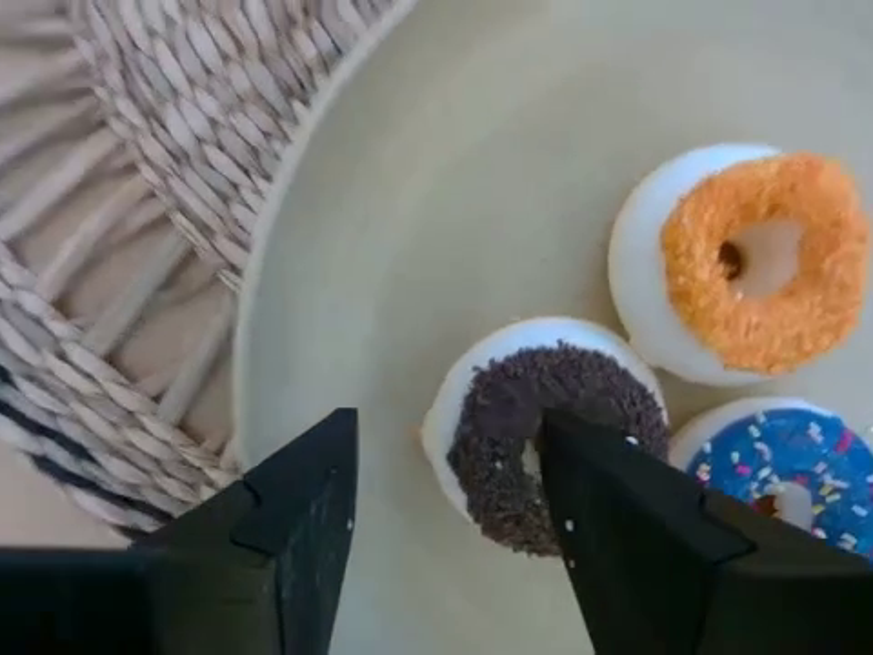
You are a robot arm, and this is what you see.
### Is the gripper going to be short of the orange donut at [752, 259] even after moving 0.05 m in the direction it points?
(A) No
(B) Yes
A

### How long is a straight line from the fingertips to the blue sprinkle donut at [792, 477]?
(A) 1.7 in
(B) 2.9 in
B

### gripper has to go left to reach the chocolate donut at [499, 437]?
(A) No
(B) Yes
A

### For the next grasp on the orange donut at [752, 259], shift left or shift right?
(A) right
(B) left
A

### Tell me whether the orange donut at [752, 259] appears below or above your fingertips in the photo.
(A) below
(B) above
B

